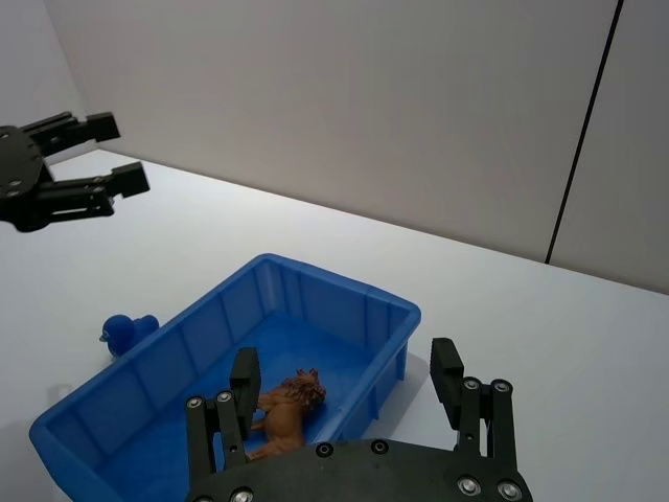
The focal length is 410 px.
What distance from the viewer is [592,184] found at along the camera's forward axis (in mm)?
436

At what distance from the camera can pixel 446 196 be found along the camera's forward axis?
1.766 ft

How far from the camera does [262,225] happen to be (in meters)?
0.616

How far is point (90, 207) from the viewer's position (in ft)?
0.802

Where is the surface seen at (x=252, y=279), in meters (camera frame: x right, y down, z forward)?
(-0.080, 0.028, 0.413)

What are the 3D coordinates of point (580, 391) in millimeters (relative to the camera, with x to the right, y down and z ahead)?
(213, 120, 350)

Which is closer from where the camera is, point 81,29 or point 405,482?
point 405,482

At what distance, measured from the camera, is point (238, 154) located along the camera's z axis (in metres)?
0.706

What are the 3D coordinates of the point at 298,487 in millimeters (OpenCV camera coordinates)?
(-9, 59, 102)

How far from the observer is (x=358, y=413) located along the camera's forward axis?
0.300 m

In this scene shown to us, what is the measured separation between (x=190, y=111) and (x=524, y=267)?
23.14 inches

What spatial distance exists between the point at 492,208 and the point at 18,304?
1.957 ft

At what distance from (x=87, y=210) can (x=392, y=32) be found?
38.9 cm

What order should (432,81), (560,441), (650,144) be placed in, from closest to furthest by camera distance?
(560,441), (650,144), (432,81)

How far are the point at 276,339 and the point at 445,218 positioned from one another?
0.285 m

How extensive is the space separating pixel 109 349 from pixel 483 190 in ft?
1.482

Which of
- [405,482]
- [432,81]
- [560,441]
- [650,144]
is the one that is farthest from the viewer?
[432,81]

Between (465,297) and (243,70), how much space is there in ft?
1.491

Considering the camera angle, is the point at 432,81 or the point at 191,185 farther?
the point at 191,185

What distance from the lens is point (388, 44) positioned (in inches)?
19.01

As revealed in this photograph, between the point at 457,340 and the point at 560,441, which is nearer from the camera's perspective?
the point at 560,441

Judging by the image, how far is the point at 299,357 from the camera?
0.396 metres

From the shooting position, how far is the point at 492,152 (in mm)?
477
